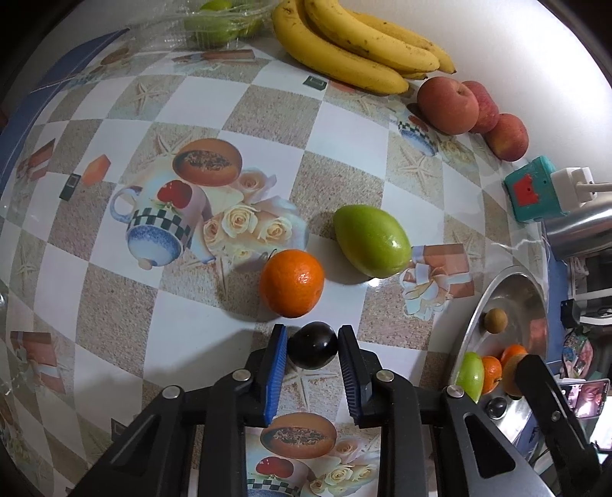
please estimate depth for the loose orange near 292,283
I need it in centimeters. 11.3 cm
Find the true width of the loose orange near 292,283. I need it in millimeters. 33 mm
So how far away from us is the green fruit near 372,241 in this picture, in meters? 0.127 m
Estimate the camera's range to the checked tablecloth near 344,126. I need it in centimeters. 17.0 cm
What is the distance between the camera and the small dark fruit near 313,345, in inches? 4.5 in
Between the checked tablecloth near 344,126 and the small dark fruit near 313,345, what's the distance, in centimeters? 17.0 cm
